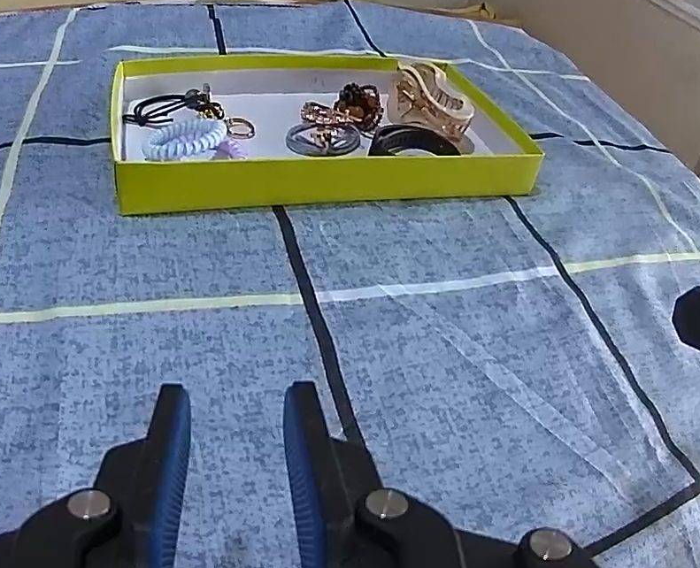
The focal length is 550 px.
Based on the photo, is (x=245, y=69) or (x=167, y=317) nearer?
(x=167, y=317)

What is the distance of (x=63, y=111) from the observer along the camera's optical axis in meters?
0.341

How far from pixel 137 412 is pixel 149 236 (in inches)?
4.20

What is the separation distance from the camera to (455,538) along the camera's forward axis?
74 mm

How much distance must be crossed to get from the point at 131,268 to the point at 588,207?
322 mm

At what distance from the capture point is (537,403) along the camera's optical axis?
0.242m

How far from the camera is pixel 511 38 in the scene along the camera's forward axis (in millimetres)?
648

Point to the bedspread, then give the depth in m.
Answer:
(155,360), 0.217 m

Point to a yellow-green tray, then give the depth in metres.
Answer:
[320, 187], 0.304 metres

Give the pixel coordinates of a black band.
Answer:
(412, 141)

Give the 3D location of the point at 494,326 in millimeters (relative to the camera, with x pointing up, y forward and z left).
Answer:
(-22, 272, -74)

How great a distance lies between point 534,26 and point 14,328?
55.72 inches

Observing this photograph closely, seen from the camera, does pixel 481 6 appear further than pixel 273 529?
Yes

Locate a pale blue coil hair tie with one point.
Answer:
[185, 137]

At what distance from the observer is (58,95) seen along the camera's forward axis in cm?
35.8

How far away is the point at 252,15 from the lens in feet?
1.662

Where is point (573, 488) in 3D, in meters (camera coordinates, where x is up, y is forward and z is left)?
(-0.086, 0.209, -0.099)

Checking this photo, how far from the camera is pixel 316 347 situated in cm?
23.9

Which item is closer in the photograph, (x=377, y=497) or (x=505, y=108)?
(x=377, y=497)

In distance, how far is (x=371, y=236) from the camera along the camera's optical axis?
30.2 centimetres

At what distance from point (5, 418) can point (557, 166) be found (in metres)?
0.412
